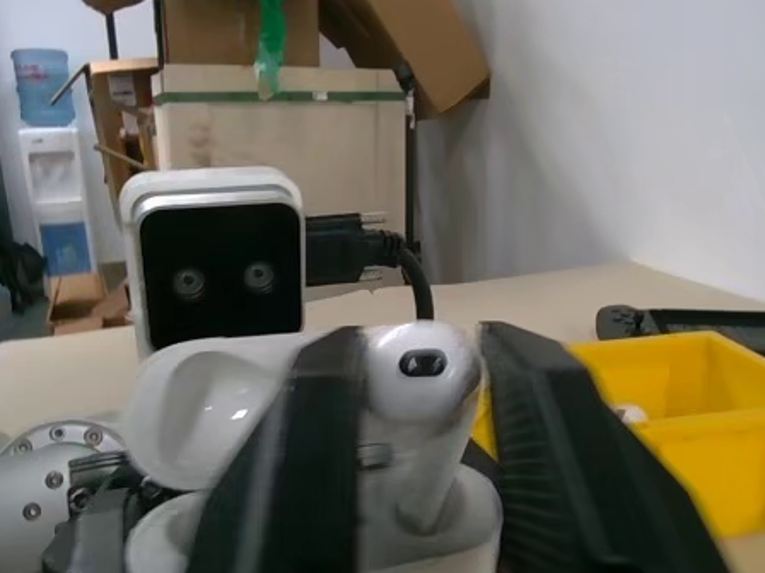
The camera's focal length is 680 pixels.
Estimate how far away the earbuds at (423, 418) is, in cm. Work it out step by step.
Physical size ≈ 2.9 cm
Edge pixels: (423, 321), (423, 534)
Apparent size = 534 - 321 = 213 px
Distance = focal length × physical size / apparent size = 680 × 2.9 / 213 = 9.3 cm
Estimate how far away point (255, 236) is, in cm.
17.3
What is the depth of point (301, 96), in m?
1.044
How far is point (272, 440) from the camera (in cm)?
6.9
